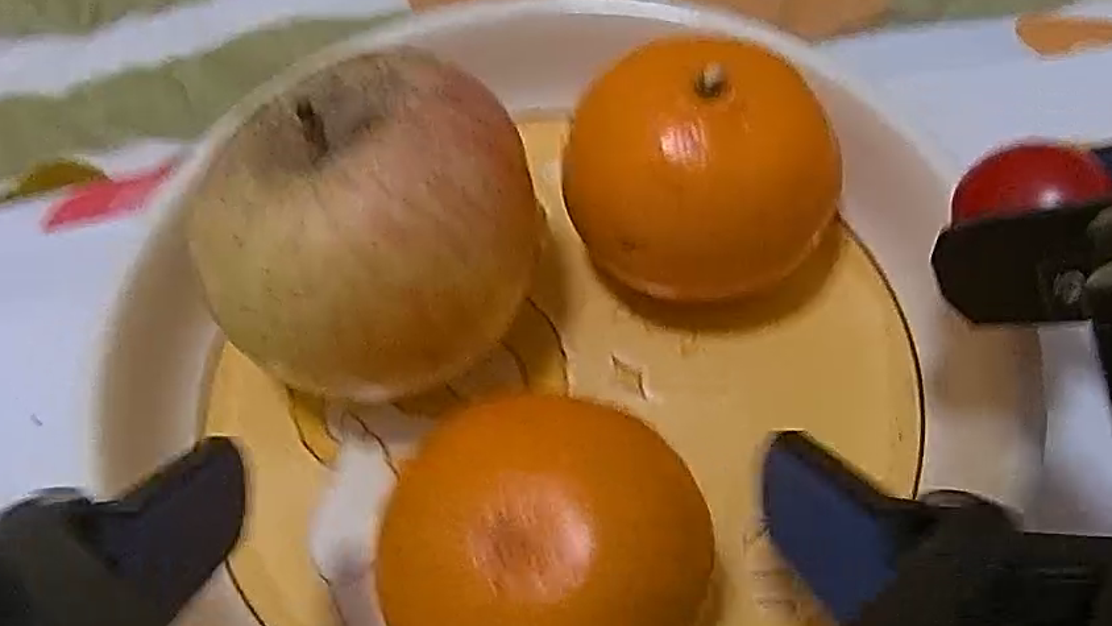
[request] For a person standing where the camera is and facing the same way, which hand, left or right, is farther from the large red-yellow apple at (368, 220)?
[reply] right
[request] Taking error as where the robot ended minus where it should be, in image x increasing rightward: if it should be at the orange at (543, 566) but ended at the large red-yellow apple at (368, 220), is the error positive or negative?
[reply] negative
